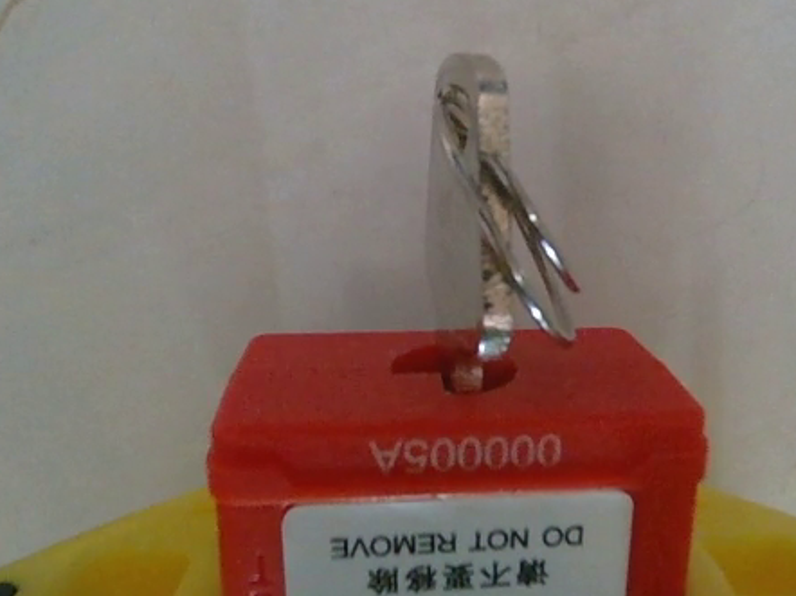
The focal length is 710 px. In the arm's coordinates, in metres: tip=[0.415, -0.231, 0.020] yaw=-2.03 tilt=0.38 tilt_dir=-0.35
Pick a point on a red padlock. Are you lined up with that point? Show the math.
Red padlock: pixel (456, 505)
Going straight down, the gripper lands at: (450, 505)
Error right in the picture ≈ 0.001 m
Error up in the picture ≈ 0.015 m
Picture right, in the arm's axes = (cos(yaw), sin(yaw)) = (cos(-2.03), sin(-2.03)) = (-0.443, -0.896)
Picture up, in the arm's axes = (-sin(yaw), cos(yaw)) = (0.896, -0.443)
Move = error right * picture right + error up * picture up = 0.001 * (-0.443, -0.896) + 0.015 * (0.896, -0.443) = (0.013, -0.008) m
Goal = tip + move = (0.415, -0.231) + (0.013, -0.008) = (0.428, -0.239) m
Length of the move = sqrt(0.013^2 + (-0.008)^2) = 0.015 m
Lined up (within 0.02 m)? 0.015 < 0.02, so yes
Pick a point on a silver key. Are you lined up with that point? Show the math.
Silver key: pixel (469, 216)
Going straight down, the gripper lands at: (450, 505)
Error right in the picture ≈ 0.003 m
Error up in the picture ≈ 0.038 m
Picture right, in the arm's axes = (cos(yaw), sin(yaw)) = (cos(-2.03), sin(-2.03)) = (-0.443, -0.896)
Picture up, in the arm's axes = (-sin(yaw), cos(yaw)) = (0.896, -0.443)
Move = error right * picture right + error up * picture up = 0.003 * (-0.443, -0.896) + 0.038 * (0.896, -0.443) = (0.033, -0.020) m
Goal = tip + move = (0.415, -0.231) + (0.033, -0.020) = (0.448, -0.251) m
Length of the move = sqrt(0.033^2 + (-0.020)^2) = 0.039 m
Lined up (within 0.02 m)? 0.039 >= 0.02, so no
